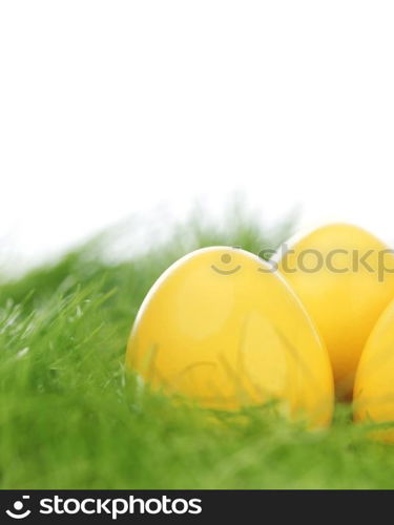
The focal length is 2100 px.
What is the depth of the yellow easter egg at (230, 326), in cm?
42.6
